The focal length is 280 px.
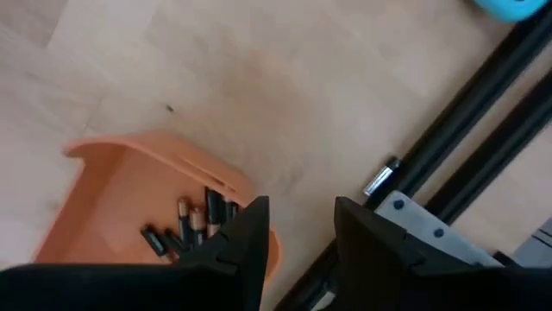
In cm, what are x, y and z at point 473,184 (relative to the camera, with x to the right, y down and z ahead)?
(17.5, 2.4, 24.8)

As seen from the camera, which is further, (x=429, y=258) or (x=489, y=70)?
(x=489, y=70)

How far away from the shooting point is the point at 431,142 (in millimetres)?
239

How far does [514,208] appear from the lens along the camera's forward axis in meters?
0.265

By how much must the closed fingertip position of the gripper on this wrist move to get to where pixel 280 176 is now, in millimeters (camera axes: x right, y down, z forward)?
(-8, -2, 139)

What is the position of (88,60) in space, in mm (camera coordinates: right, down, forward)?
(-142, -73, 207)

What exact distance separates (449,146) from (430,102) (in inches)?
1.61

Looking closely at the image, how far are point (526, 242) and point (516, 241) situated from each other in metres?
0.015

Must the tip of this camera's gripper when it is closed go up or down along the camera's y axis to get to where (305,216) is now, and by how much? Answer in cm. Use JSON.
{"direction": "down", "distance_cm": 3.6}

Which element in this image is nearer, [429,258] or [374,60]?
[429,258]

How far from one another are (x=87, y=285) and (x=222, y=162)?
0.206 m

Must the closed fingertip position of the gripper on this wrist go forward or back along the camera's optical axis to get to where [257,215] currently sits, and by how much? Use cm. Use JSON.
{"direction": "back", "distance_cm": 2.5}

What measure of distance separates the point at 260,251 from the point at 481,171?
0.249 m

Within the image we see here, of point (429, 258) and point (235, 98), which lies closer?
point (429, 258)

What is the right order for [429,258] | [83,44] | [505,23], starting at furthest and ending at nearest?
1. [505,23]
2. [83,44]
3. [429,258]

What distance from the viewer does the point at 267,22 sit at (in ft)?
0.689

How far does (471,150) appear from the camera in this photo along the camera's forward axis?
246mm

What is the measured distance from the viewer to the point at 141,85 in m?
0.215

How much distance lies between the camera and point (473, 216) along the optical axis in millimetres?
261

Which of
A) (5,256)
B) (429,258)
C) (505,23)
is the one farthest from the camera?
(5,256)

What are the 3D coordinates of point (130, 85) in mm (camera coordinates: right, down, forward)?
(-114, -55, 215)

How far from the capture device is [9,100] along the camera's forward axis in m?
0.210

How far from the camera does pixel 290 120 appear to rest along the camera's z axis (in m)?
0.234

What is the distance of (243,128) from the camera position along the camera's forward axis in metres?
0.232

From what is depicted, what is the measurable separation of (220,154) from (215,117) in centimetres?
3.1

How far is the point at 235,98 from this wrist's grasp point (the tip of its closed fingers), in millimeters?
140

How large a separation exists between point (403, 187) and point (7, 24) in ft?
1.073
